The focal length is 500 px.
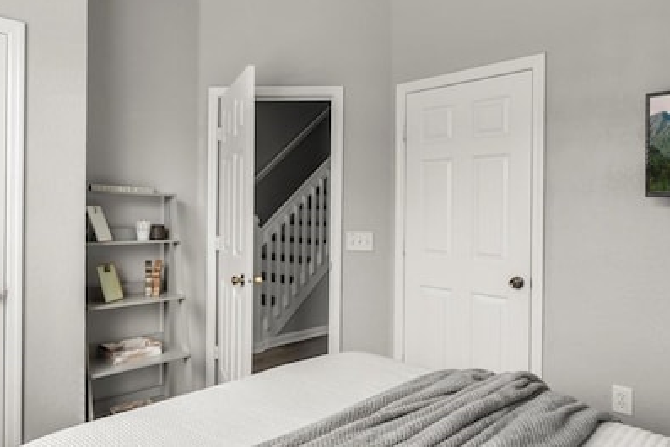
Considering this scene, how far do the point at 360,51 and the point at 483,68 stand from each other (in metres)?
0.80

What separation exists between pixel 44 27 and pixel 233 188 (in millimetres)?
1219

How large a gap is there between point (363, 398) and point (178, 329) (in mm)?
1710

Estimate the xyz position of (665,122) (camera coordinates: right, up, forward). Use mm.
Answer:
(1396, 437, 2328)

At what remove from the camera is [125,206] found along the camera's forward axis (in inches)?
111

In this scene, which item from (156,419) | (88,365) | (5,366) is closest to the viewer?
(156,419)

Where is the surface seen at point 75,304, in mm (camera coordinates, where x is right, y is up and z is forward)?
(-1252, -390, 2259)

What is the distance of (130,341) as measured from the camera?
2.75 meters

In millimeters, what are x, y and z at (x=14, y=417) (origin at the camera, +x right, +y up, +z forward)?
(-1417, -858, 2049)

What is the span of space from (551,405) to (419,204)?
173 centimetres

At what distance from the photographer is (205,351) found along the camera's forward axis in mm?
3115

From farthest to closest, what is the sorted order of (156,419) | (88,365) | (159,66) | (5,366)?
(159,66)
(88,365)
(5,366)
(156,419)

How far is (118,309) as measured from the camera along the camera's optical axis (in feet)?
9.13

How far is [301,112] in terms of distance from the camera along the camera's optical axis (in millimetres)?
5109

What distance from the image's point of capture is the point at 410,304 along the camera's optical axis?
10.6ft

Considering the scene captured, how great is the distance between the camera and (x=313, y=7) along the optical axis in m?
3.22

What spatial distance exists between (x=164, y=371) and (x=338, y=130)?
188 centimetres

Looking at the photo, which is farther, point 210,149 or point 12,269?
point 210,149

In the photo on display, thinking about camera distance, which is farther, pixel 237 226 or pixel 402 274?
pixel 402 274

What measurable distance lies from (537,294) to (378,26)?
6.23 ft

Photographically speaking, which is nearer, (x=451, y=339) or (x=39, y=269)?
(x=39, y=269)

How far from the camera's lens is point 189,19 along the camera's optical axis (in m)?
3.12

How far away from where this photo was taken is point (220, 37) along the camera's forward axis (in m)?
3.17
